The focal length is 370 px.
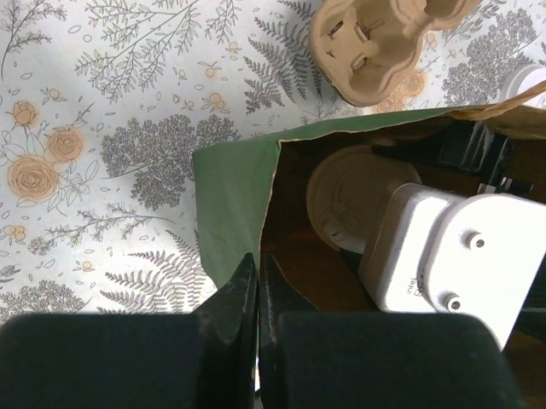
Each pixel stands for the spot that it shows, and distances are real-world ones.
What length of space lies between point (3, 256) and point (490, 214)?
37.8cm

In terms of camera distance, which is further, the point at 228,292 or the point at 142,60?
the point at 142,60

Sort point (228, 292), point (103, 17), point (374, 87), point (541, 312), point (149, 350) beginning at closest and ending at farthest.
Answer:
point (149, 350), point (228, 292), point (541, 312), point (103, 17), point (374, 87)

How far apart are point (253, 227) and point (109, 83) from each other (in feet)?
0.848

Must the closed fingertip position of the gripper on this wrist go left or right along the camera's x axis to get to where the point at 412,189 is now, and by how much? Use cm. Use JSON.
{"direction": "right", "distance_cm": 5.0}

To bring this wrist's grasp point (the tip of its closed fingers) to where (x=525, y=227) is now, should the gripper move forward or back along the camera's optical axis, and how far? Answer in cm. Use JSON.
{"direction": "back", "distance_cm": 4.1}

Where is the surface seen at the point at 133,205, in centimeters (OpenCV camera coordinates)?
(-13.5, 0.1, 35.1)

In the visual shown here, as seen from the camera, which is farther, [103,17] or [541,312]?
[103,17]

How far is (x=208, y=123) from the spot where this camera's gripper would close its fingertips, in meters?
0.238

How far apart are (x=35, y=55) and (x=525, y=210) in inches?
13.99

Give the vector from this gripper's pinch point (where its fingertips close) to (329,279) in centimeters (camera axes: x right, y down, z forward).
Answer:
(4.8, 3.7, 13.0)

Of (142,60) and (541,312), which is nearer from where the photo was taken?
(541,312)

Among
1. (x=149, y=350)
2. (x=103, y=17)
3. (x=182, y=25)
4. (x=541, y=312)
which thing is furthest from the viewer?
(x=182, y=25)

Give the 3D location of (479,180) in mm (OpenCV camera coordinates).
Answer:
(102, -12, 182)

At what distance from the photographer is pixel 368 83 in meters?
0.351

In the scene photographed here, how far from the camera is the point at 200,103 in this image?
1.152 feet

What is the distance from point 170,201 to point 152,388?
0.345 m

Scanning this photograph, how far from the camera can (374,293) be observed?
123 mm

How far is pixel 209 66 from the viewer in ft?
1.137

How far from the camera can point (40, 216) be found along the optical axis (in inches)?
12.86

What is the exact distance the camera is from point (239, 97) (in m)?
0.362

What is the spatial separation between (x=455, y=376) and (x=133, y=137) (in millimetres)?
348

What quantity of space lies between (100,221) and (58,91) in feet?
0.395

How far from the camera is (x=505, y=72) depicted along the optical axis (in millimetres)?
462

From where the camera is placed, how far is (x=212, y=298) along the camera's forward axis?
0.307 feet

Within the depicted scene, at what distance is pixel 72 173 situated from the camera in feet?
1.074

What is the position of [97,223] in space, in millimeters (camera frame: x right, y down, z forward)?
(-167, 18, 344)
